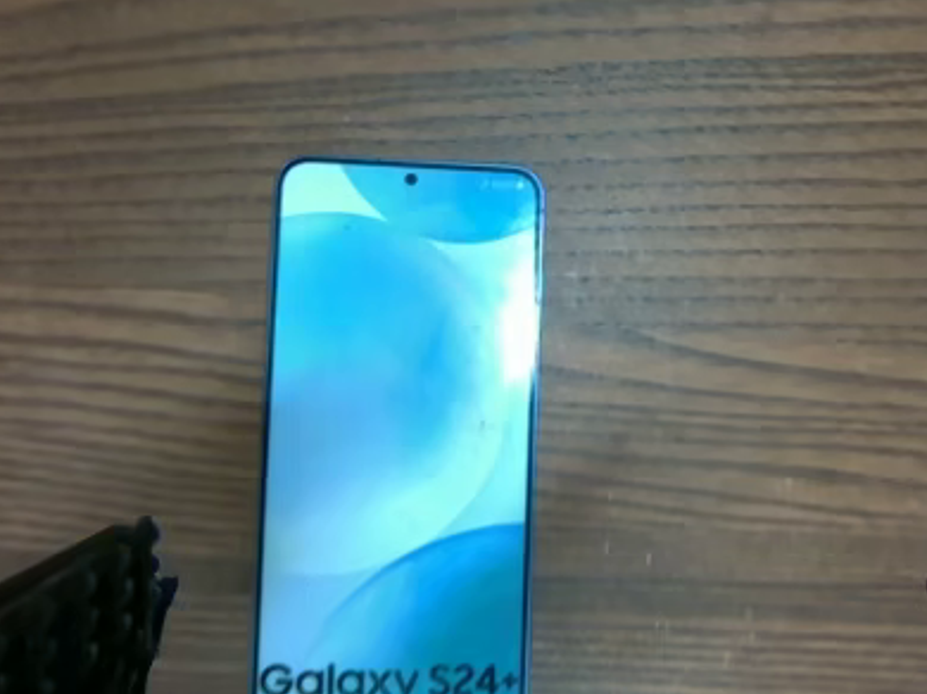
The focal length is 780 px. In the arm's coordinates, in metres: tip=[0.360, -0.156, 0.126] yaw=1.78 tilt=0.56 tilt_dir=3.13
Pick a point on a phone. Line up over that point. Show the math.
Phone: at (407, 238)
Spot straight below the gripper: (470, 455)
Error right in the image ≈ -0.018 m
Error up in the image ≈ 0.060 m
Image right, in the arm's axes = (cos(yaw), sin(yaw)) = (cos(1.78), sin(1.78)) = (-0.208, 0.978)
Image up, in the arm's axes = (-sin(yaw), cos(yaw)) = (-0.978, -0.208)
Move = error right × image right + error up × image up = -0.018 × (-0.208, 0.978) + 0.060 × (-0.978, -0.208) = (-0.055, -0.030) m
Target = tip + move = (0.360, -0.156) + (-0.055, -0.030) = (0.305, -0.186) m
Distance to move = √((-0.055)² + (-0.030)²) = 0.063 m
Lined up to begin with (within 0.02 m)? 0.063 ≥ 0.02, so no
